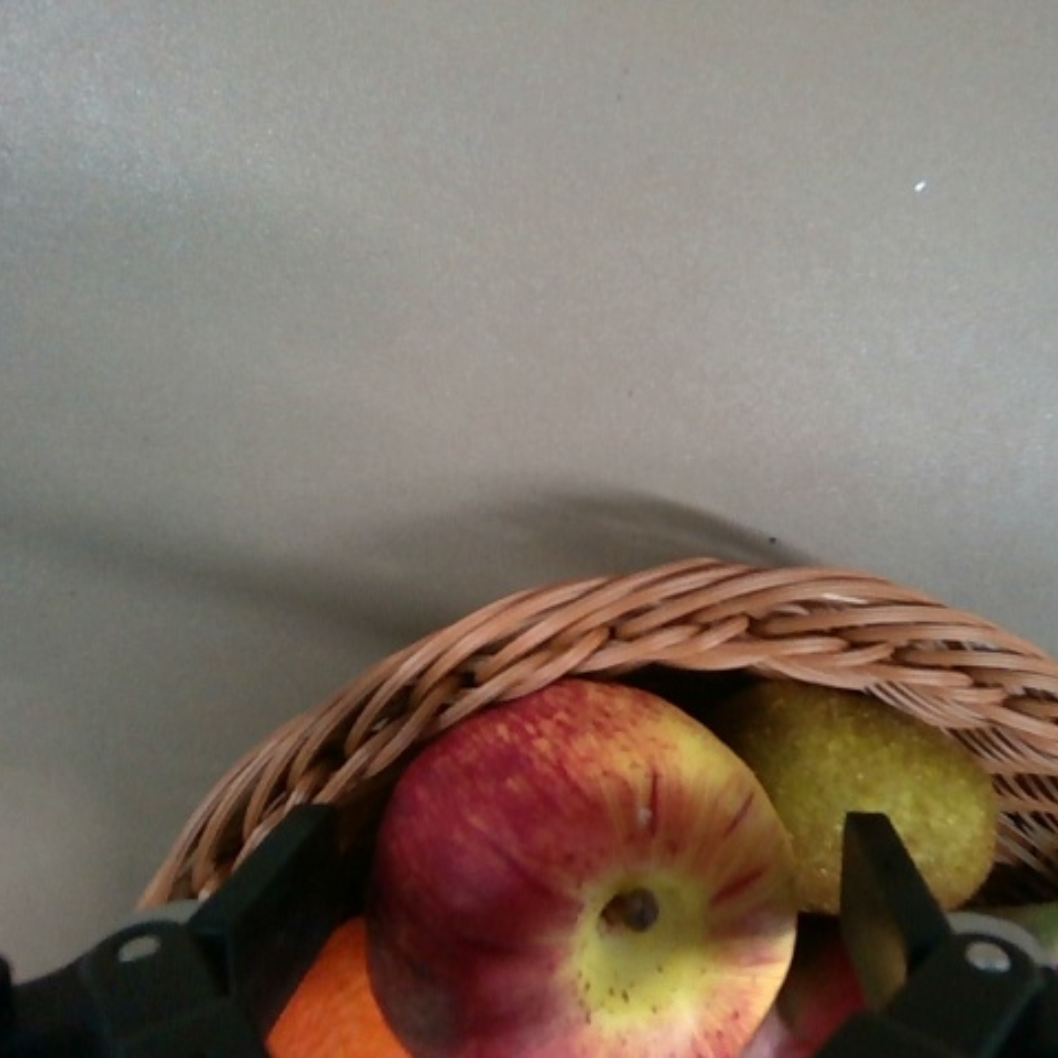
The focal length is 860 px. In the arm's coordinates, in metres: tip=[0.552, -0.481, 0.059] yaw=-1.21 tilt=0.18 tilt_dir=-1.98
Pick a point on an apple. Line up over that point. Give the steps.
Apple: at (583, 893)
Going straight down, the gripper lands at: (592, 861)
Error right in the picture ≈ -0.003 m
Error up in the picture ≈ 0.018 m (measured parallel to the ground, though from here the point appears below the landing spot)
Picture right, in the arm's axes = (cos(yaw), sin(yaw)) = (cos(-1.21), sin(-1.21)) = (0.353, -0.936)
Picture up, in the arm's axes = (-sin(yaw), cos(yaw)) = (0.936, 0.353)
Move = error right * picture right + error up * picture up = -0.003 * (0.353, -0.936) + 0.018 * (0.936, 0.353) = (0.016, 0.009) m
New position = tip + move = (0.552, -0.481) + (0.016, 0.009) = (0.568, -0.472) m
Length of the move = sqrt(0.016^2 + 0.009^2) = 0.018 m
Lined up already (within 0.02 m)? 0.018 < 0.02, so yes
